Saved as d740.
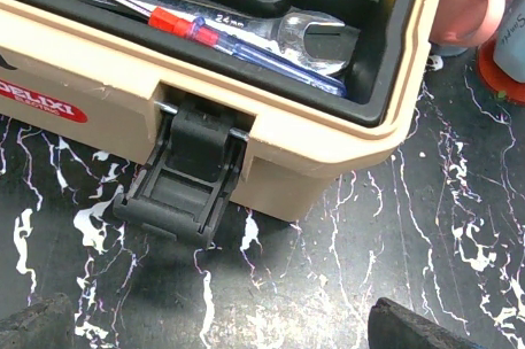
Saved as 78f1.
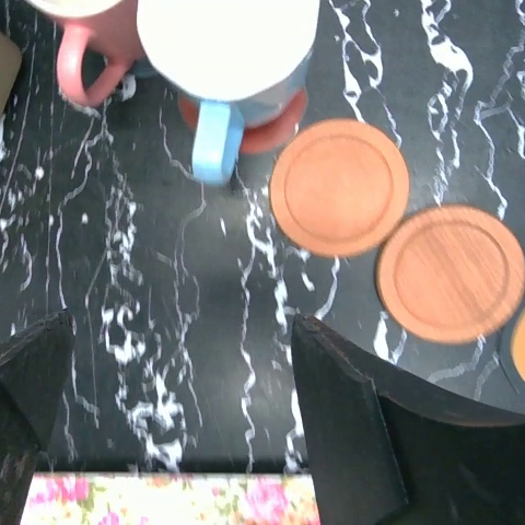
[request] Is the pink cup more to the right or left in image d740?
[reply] Right.
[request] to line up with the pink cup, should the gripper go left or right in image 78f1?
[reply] Left.
